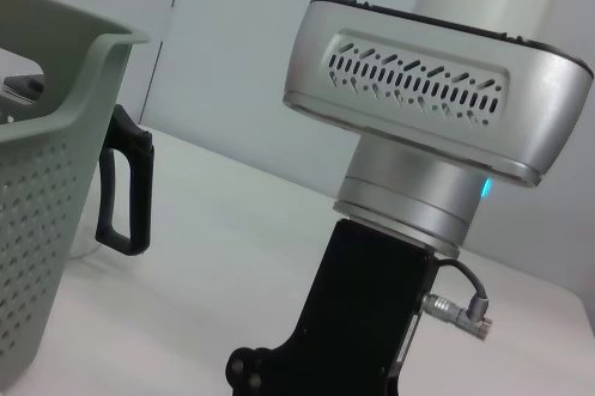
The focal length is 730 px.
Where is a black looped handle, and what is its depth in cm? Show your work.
Position in the image: (125, 138)
Opposite edges: (122, 252), (129, 115)
Size in pixels = √((129 - 122)² + (252 - 115)²) = 137 px
Physical size ≈ 10.0 cm
Distance from the camera = focal length · physical size / size in pixels = 730 · 10.0 / 137 = 53.3 cm
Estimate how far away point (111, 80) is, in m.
0.347
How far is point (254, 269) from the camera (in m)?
0.614
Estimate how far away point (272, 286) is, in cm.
59.1
